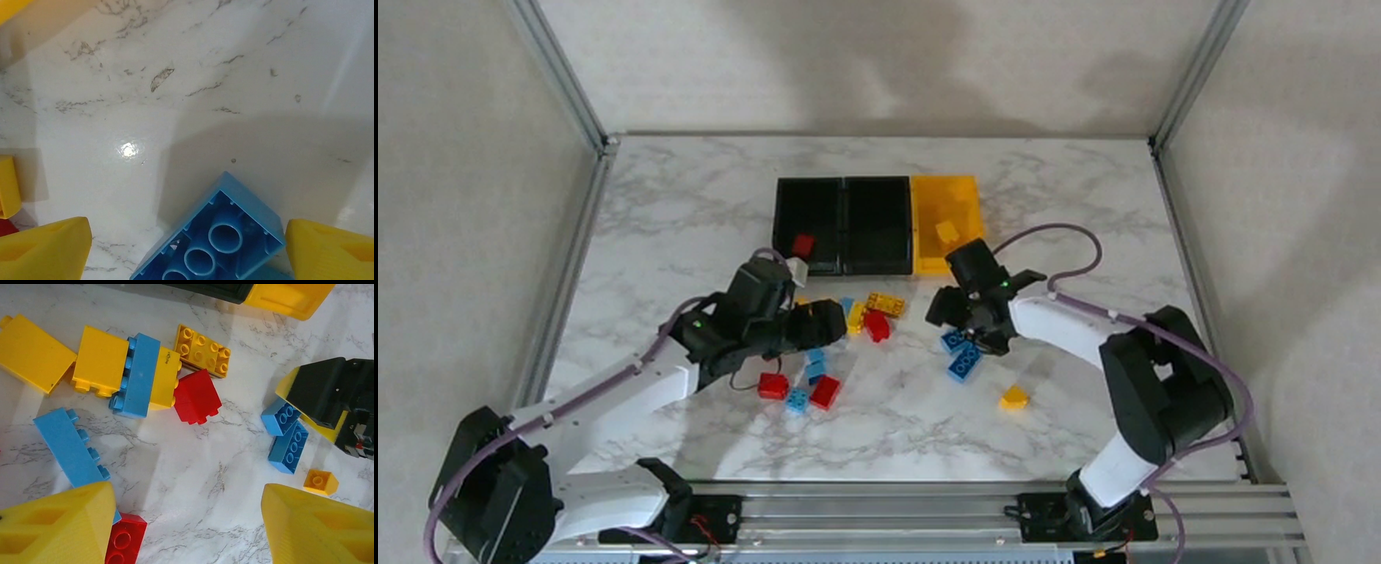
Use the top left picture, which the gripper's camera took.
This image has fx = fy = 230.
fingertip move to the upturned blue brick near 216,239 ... right 1.1 centimeters / down 0.2 centimeters / back 0.3 centimeters
